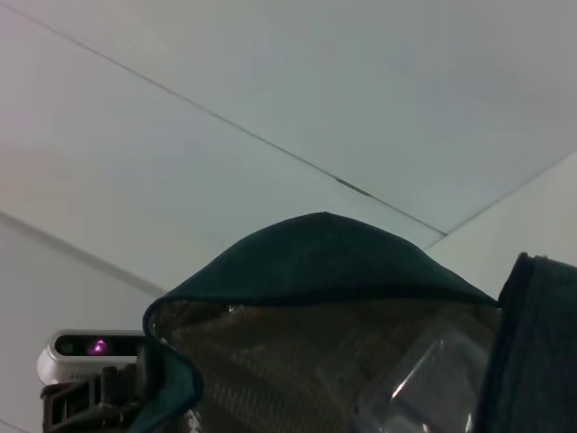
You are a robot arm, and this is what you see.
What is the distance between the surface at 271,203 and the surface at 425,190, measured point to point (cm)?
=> 22.6 centimetres
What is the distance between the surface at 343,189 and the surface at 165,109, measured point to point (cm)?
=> 21.4 centimetres
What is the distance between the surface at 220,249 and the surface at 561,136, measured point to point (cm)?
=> 62.3 centimetres
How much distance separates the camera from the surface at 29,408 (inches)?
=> 52.9 inches
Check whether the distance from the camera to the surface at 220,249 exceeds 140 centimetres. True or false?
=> False
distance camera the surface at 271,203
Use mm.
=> 824 millimetres
